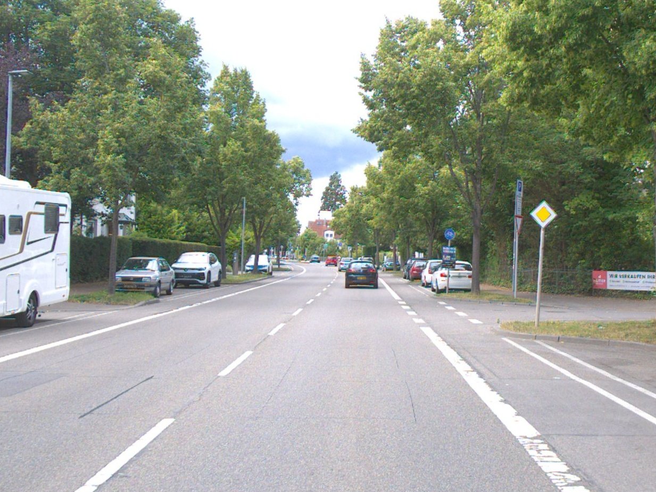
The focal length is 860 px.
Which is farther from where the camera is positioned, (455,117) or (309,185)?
(309,185)

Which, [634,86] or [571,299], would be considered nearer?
[634,86]

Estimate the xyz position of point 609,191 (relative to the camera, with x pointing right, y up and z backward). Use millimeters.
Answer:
(11380, 2105, -34161)

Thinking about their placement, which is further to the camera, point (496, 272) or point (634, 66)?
point (496, 272)

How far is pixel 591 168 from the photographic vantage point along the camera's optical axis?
35.0 metres

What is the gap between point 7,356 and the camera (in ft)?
43.8

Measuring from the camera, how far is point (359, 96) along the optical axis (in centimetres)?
3310

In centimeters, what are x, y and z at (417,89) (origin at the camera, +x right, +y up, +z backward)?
(310, 517, -2963)

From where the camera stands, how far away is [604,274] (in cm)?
3426

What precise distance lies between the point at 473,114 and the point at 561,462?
2996 centimetres

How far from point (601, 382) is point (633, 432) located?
334 centimetres

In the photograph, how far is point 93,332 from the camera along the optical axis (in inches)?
685

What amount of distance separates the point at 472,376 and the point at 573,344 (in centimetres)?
512

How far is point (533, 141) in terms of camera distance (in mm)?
32667

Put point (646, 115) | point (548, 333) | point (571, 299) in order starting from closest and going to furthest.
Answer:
point (548, 333), point (646, 115), point (571, 299)

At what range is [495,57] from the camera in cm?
1965

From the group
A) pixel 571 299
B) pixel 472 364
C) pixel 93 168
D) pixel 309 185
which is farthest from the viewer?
pixel 309 185

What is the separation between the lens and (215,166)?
157 ft

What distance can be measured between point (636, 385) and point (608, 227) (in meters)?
24.9

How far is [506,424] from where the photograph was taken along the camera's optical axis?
26.2 feet

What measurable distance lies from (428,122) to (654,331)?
17.2 m

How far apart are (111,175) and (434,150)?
481 inches

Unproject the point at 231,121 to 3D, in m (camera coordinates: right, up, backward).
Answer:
(-5.37, 6.64, -48.61)
